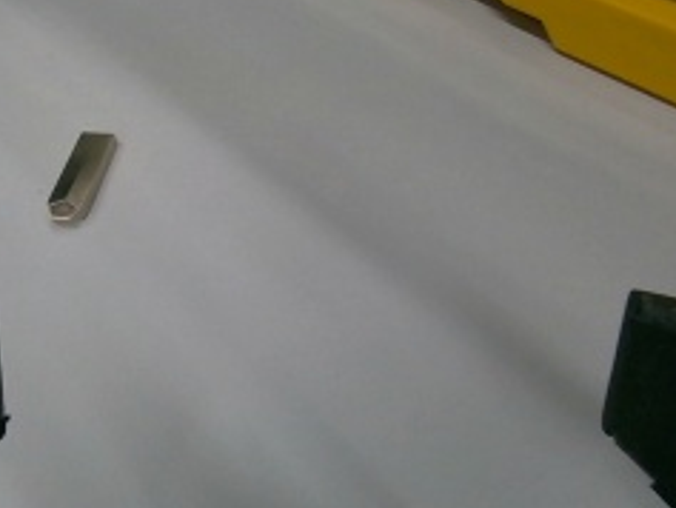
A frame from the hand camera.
- Measure the straight-line distance from the point at (654, 161) to the point at (372, 44). (in m) Digits only.
= 0.103
- distance camera the point at (446, 423)
(in m) Digits only.
= 0.151
- Range to the point at (238, 49), in m? Digits only.
= 0.237
- Is distance camera to the point at (183, 469) smaller than 0.08 m?
= No
- I'd like the distance from the camera to the point at (372, 44). (in m) Digits only.
= 0.240
- Camera distance of the point at (500, 363), in m? Digits only.
= 0.161
- What's the camera's distance to the point at (49, 149), in m? Digits only.
= 0.202
